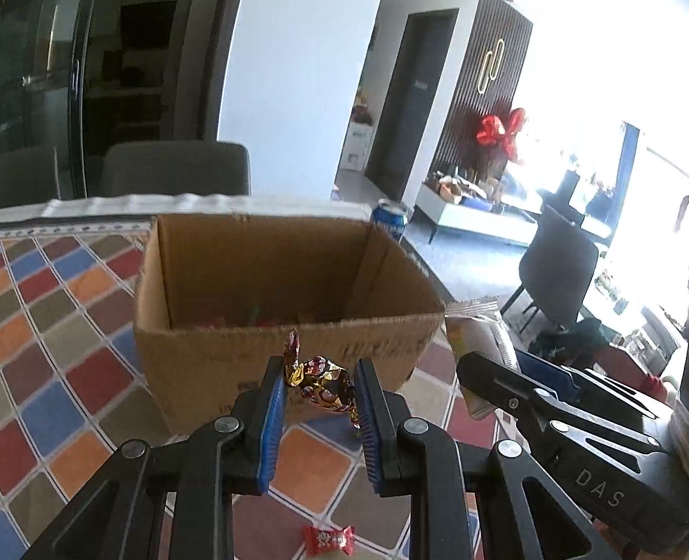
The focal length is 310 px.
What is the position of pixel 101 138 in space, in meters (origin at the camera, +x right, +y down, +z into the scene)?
(-2.503, -1.527, 2.304)

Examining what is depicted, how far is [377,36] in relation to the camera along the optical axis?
3.067m

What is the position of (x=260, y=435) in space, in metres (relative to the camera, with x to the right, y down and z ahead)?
(-0.022, 0.041, 0.074)

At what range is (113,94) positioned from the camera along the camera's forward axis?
2.098 m

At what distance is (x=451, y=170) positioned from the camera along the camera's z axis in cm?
245.9

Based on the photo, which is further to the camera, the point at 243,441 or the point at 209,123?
the point at 209,123

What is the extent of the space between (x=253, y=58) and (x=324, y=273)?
46.82 inches

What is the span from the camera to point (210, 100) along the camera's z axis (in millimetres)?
1081

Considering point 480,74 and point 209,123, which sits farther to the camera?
point 480,74

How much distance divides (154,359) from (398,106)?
3.698m

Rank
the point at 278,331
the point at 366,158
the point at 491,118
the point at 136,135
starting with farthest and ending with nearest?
the point at 366,158
the point at 136,135
the point at 491,118
the point at 278,331

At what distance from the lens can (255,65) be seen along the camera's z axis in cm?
105.5

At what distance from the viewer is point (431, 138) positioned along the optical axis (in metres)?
2.458

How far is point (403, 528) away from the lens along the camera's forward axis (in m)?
0.218

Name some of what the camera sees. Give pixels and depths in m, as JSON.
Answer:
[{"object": "gold-and-red wrapped candy", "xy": [324, 381], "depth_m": 0.113}, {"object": "red candy", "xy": [329, 538], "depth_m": 0.189}, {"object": "open cardboard box", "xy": [272, 308], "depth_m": 0.366}]

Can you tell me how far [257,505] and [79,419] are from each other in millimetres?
196

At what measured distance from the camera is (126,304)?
1.112 ft

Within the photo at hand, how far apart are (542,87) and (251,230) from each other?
331.3 centimetres
